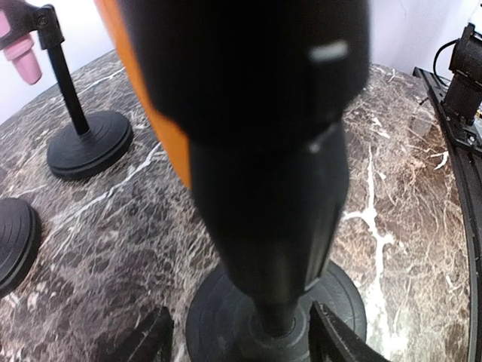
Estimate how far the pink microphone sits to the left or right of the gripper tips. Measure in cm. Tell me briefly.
Approximately 19.9 cm left.
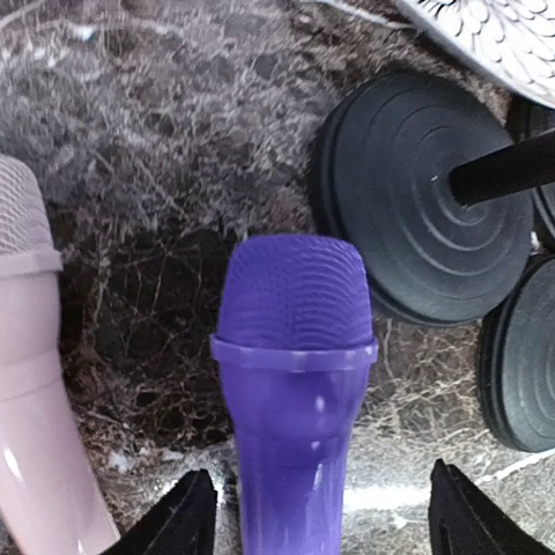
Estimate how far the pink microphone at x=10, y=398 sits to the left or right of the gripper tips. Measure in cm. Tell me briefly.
Approximately 8.1 cm left.
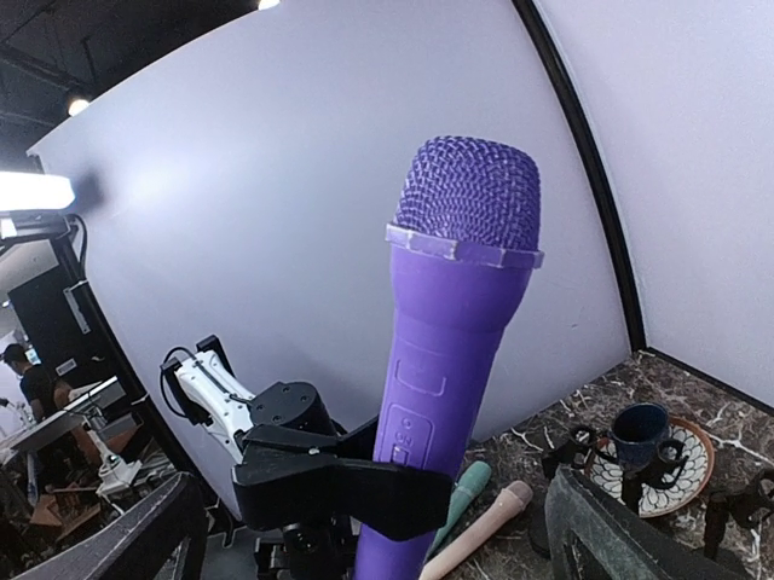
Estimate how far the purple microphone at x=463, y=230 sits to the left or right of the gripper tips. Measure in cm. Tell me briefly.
Approximately 2.4 cm right.
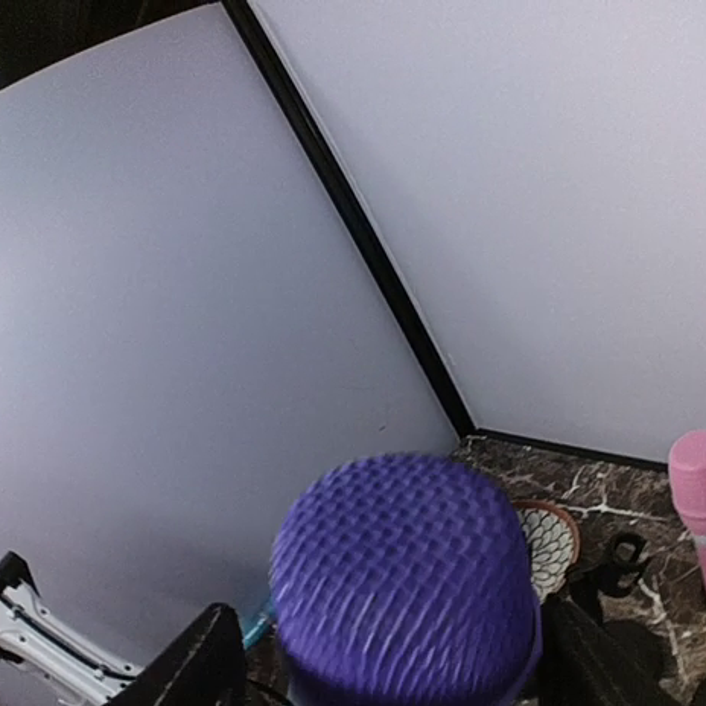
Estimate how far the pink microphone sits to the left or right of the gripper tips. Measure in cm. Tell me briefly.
Approximately 17.5 cm right.
